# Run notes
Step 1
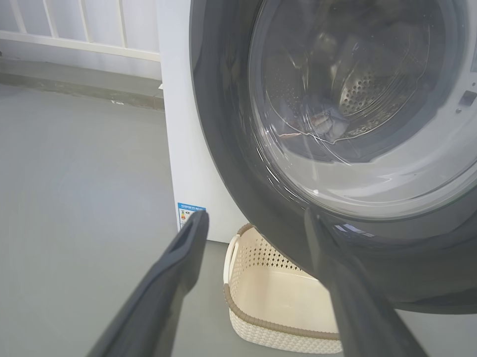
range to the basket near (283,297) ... 0.526 meters
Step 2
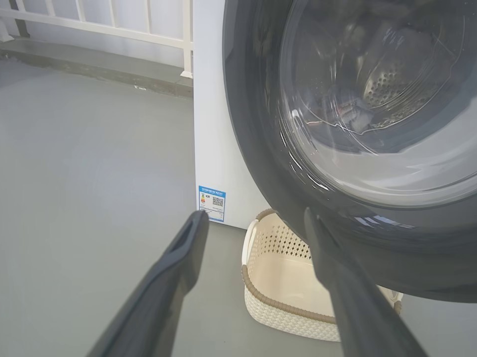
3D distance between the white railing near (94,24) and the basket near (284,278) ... 1.341 meters
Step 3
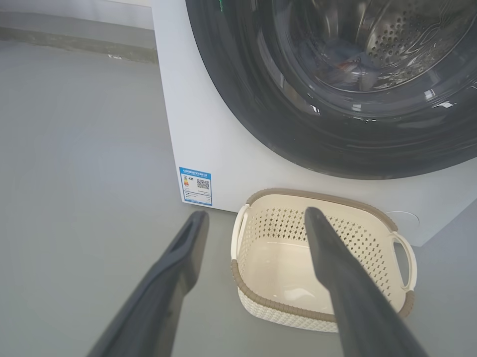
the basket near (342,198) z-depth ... 0.447 meters
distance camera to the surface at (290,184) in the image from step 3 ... 0.456 meters
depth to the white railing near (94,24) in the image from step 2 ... 1.127 meters
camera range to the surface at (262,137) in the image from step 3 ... 0.355 meters
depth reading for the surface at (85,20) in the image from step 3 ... 1.133 meters
